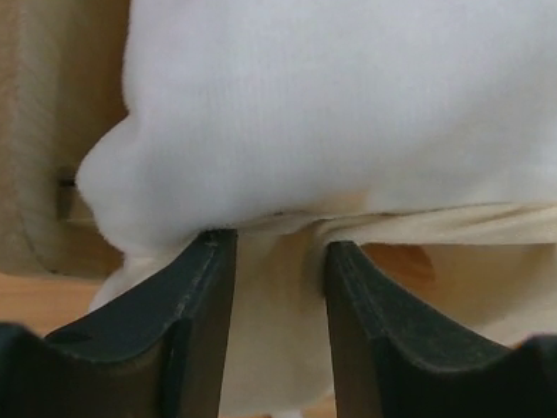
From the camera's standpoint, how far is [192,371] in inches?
3.42

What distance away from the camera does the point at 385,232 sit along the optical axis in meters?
0.138

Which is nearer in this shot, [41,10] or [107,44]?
[41,10]

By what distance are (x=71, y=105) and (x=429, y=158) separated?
91mm

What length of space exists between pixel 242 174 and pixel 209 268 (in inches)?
0.82

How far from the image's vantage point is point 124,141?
0.120m

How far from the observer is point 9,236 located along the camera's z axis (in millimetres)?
123

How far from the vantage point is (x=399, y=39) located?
0.106 m

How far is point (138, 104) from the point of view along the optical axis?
0.120 metres

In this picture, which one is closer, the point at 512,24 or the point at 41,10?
the point at 512,24

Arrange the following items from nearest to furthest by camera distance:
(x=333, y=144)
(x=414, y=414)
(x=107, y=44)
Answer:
1. (x=414, y=414)
2. (x=333, y=144)
3. (x=107, y=44)

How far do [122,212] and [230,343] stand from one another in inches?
1.91

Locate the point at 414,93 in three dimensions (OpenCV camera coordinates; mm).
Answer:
(27, -23, 109)

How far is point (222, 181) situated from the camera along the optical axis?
11.9 cm

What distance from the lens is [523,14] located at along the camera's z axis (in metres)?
0.103

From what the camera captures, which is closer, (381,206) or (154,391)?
(154,391)

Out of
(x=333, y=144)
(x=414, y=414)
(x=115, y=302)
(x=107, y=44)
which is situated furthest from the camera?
(x=107, y=44)

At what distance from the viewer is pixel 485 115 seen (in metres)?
0.115

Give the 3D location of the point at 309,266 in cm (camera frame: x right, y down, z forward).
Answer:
(0.8, 1.5, 14.6)

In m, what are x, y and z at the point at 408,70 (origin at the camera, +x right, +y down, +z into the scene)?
(0.026, -0.027, 0.107)

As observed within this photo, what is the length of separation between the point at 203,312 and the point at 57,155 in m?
0.065

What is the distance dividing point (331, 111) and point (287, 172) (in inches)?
0.62

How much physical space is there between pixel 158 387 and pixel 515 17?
91 millimetres
